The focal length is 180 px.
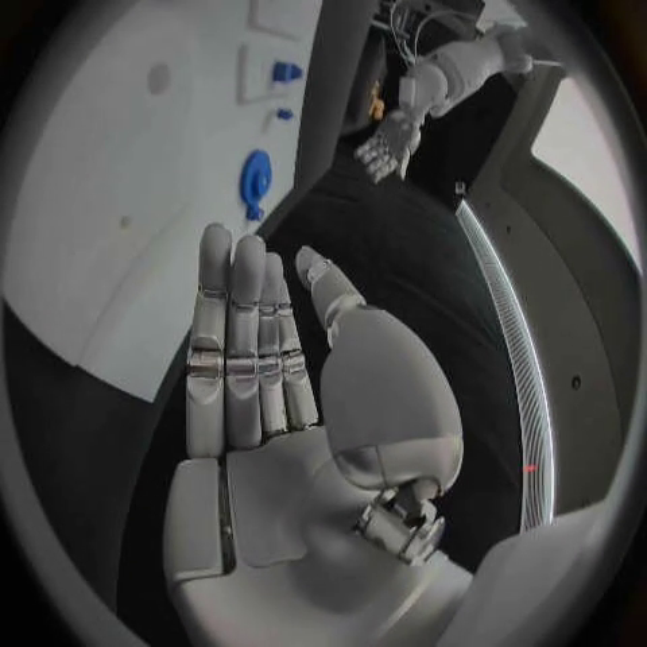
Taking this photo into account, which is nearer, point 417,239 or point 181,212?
point 181,212

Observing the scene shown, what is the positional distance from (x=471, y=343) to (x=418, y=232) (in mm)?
963

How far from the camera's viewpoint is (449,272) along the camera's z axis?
1.37 metres

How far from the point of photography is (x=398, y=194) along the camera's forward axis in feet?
6.07

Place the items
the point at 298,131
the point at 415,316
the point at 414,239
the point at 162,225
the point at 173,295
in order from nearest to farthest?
the point at 162,225 → the point at 173,295 → the point at 298,131 → the point at 415,316 → the point at 414,239

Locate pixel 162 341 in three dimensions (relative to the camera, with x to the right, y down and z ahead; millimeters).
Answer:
(-162, 15, 148)

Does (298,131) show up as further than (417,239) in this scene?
No

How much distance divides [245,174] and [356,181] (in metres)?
1.90

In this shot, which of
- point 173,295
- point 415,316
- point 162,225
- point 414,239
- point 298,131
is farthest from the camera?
point 414,239

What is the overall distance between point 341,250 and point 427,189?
2567 millimetres

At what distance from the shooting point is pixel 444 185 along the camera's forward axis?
2.31 metres

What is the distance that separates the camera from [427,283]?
118.3 cm

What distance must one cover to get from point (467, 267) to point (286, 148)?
214.9 centimetres

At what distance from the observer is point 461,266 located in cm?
153.9

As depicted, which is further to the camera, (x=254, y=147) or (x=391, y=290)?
(x=391, y=290)

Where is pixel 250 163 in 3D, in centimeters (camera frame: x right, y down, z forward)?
(-8.3, -15.7, 18.1)

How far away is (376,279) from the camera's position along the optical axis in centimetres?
104.5

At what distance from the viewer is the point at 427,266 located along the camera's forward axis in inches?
50.97

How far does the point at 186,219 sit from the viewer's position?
134mm

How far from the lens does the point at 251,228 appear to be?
0.27 m

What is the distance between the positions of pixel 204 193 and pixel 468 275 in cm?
219.1

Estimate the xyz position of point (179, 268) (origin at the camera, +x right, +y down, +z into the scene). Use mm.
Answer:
(-139, -44, 149)

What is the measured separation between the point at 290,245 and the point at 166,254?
92.0 centimetres
